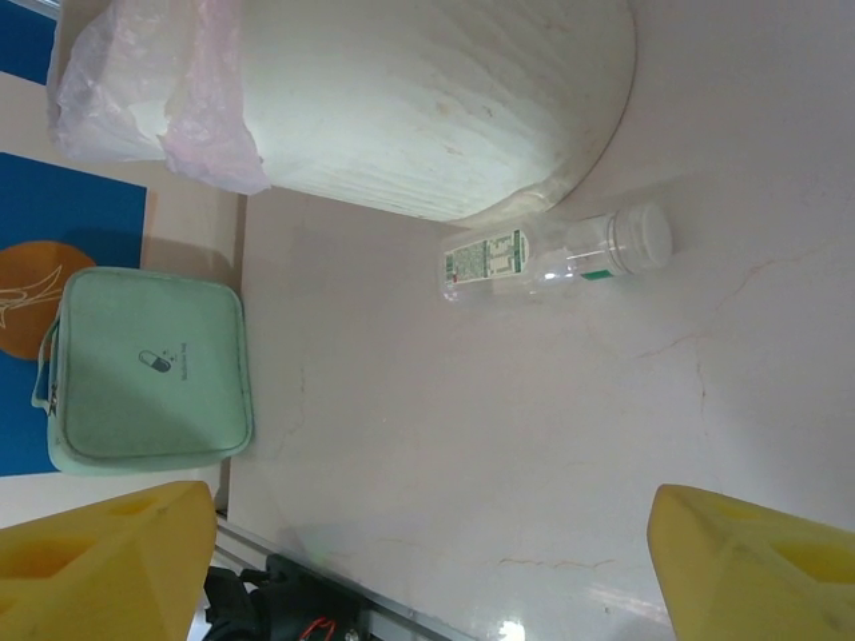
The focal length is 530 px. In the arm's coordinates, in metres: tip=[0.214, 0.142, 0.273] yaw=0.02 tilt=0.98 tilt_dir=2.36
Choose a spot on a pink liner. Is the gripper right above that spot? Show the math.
Pink liner: at (201, 127)
Going straight down, the gripper lands at: (793, 446)
Gap right in the picture ≈ -0.132 m
Gap up in the picture ≈ 0.130 m
Picture right, in the arm's axes = (cos(yaw), sin(yaw)) = (cos(0.02), sin(0.02)) = (1.000, 0.020)
Picture up, in the arm's axes = (-sin(yaw), cos(yaw)) = (-0.020, 1.000)
Move = gap right × picture right + gap up × picture up = -0.132 × (1.000, 0.020) + 0.130 × (-0.020, 1.000) = (-0.135, 0.127) m
New position = tip + move = (0.214, 0.142) + (-0.135, 0.127) = (0.079, 0.269) m
Distance to move = √((-0.135)² + 0.127²) = 0.185 m
Lined up (within 0.02 m)? 0.185 ≥ 0.02, so no
